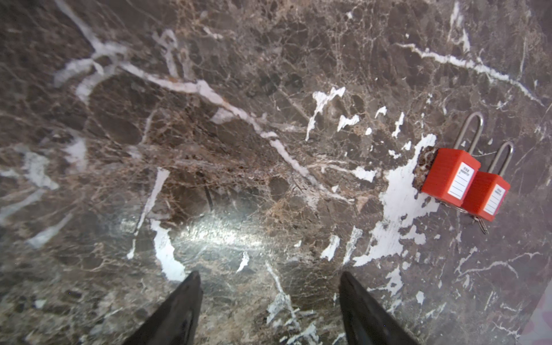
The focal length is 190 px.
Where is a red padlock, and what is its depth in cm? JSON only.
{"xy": [455, 167], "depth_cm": 17.8}
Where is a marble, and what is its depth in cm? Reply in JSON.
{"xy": [246, 126], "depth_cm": 12.3}
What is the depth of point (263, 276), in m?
0.154
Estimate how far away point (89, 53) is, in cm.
9.0
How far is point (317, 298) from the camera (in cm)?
18.3
